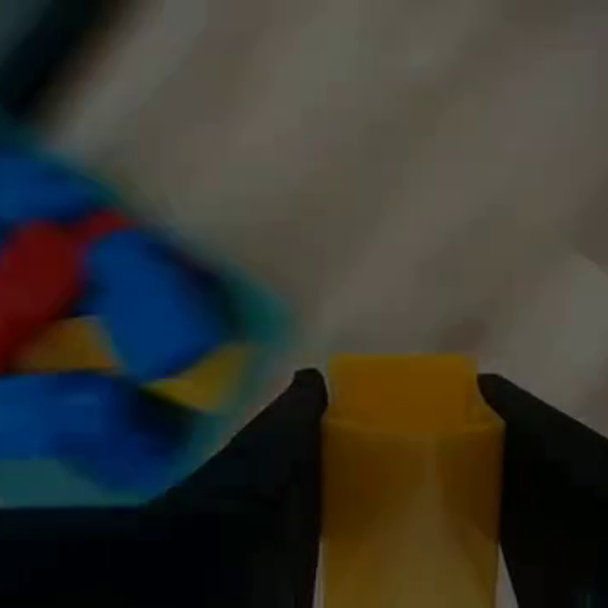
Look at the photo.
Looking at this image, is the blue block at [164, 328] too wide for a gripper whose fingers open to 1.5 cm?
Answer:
Yes.
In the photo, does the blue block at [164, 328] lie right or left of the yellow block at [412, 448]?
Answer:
Left.
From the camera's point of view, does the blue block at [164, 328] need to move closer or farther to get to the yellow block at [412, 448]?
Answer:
Closer.
